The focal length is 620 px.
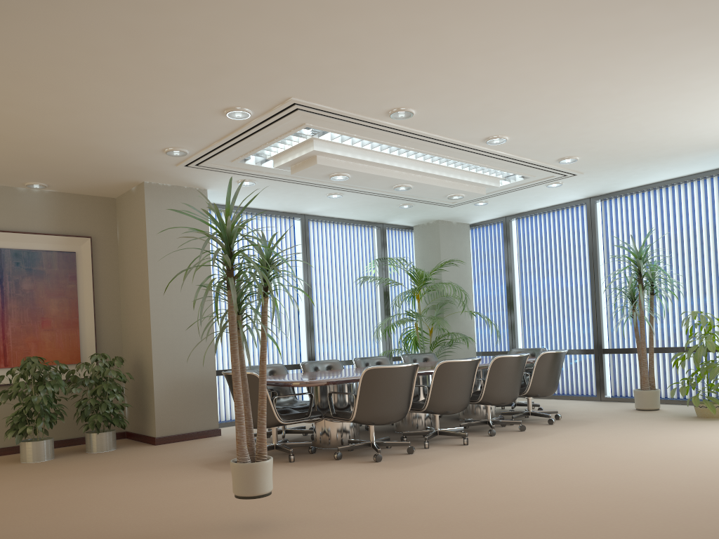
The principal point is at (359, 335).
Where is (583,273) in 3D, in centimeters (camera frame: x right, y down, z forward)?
(342, -95, 944)

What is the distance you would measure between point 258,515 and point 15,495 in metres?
2.25

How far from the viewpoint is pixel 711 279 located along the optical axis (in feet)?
26.7

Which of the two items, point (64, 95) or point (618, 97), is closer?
point (64, 95)

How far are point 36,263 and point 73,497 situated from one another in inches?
141

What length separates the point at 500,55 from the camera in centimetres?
436

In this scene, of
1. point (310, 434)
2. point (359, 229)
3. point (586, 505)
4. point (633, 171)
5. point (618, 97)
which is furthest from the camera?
point (359, 229)

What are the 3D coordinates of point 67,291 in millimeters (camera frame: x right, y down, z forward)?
(-3486, -522, 7381)

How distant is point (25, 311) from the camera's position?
7086 millimetres

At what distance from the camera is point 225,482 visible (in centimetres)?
496

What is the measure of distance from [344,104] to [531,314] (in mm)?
6103

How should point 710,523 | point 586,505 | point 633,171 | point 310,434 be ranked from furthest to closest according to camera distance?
1. point 633,171
2. point 310,434
3. point 586,505
4. point 710,523

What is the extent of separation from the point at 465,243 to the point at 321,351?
10.7ft

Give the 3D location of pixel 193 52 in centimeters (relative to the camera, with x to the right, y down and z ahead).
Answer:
(-110, -187, 409)

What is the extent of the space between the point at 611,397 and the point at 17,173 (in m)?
8.17

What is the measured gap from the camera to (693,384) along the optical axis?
23.4ft

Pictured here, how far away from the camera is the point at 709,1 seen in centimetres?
378

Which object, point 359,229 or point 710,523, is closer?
point 710,523

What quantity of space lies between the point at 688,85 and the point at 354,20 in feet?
9.98

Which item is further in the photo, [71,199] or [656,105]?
[71,199]

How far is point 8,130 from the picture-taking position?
5.32m

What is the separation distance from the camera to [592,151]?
22.4 feet

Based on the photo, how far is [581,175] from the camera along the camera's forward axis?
7804 millimetres
